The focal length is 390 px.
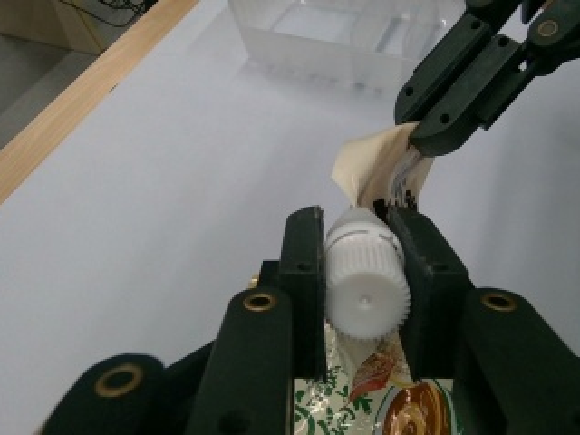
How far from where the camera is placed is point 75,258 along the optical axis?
338 mm

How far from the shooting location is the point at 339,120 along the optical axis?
0.378m

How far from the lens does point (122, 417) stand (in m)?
0.052

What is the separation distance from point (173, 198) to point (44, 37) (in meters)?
1.700

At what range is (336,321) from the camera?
0.088m

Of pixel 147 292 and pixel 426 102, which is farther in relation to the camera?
pixel 147 292

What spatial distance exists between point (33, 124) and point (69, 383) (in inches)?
12.90

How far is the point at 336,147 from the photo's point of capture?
36.0 centimetres

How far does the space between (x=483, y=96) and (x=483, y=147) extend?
0.241 meters

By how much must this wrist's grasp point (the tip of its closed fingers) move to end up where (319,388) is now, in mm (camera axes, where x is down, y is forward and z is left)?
(102, 137, -3)

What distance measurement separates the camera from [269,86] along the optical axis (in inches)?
16.49

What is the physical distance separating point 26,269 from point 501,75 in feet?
1.215

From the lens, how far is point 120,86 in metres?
0.455

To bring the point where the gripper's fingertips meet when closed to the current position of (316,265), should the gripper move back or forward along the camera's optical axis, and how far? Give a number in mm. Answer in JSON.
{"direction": "back", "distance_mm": 32}

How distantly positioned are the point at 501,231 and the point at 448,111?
0.206 meters

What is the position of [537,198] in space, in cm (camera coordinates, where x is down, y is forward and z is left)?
(-1.5, 30.2, -19.8)

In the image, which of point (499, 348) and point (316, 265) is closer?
point (499, 348)

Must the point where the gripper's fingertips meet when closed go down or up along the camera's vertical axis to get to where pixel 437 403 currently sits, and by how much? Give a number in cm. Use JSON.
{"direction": "down", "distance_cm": 10.2}

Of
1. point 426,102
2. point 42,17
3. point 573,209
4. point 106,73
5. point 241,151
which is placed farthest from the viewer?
point 42,17

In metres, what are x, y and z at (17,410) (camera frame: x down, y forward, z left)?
(0.131, 0.277, 0.185)

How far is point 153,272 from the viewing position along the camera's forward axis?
31.9 centimetres

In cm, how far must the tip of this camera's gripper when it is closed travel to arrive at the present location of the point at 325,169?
24.2

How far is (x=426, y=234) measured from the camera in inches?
3.45

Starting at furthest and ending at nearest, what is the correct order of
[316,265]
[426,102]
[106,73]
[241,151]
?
[106,73] > [241,151] > [426,102] > [316,265]

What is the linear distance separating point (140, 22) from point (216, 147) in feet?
1.002

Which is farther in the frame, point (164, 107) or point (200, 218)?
point (164, 107)

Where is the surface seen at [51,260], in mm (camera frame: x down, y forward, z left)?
(36, 340, 199)
